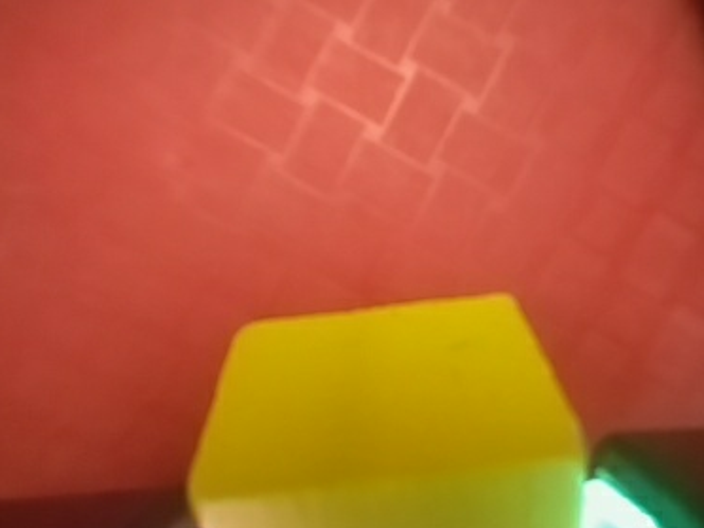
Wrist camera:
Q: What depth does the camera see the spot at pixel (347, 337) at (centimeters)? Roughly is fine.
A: 7 cm
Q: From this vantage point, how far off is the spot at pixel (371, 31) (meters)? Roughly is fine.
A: 0.08 m
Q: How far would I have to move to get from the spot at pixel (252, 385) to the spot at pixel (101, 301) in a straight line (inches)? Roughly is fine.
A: 1 in
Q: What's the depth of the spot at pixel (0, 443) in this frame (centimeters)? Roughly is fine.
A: 8 cm
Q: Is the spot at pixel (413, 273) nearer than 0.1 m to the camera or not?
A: Yes
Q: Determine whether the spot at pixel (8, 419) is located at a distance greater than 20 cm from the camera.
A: No
